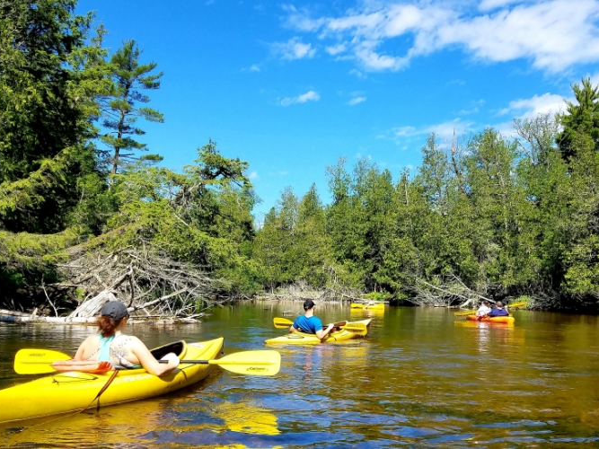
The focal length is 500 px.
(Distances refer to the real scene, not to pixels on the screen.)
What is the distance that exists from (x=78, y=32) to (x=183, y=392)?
18314 millimetres

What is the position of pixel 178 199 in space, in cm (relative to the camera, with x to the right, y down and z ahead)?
(-495, -101, 2056)

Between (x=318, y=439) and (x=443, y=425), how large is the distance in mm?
1385

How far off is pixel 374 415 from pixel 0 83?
12.5 meters

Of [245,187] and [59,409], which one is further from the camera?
[245,187]

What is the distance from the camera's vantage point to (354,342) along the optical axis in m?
11.6

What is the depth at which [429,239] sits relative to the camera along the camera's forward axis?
34912mm

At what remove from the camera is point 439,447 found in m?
4.41

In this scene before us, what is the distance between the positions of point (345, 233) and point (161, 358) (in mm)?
35523

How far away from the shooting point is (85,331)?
12032mm

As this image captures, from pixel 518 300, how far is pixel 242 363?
25.6 metres

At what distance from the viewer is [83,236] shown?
57.1ft

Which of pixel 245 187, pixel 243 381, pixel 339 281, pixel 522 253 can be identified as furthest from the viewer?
pixel 339 281

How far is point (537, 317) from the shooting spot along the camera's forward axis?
2144 centimetres

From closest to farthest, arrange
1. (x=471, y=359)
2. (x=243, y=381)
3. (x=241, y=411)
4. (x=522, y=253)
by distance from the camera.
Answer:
(x=241, y=411)
(x=243, y=381)
(x=471, y=359)
(x=522, y=253)

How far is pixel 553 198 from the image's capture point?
29.8 m

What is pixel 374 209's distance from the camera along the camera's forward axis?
41.6m

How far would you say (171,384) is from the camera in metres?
6.14

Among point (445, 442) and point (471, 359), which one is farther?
point (471, 359)

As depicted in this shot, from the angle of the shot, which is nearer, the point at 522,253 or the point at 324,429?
the point at 324,429

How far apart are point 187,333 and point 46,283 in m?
6.24

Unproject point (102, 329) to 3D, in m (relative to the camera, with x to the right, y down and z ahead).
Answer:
(-2.17, 1.15, 5.56)

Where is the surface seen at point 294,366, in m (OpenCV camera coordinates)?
(-0.09, 2.38, 8.40)
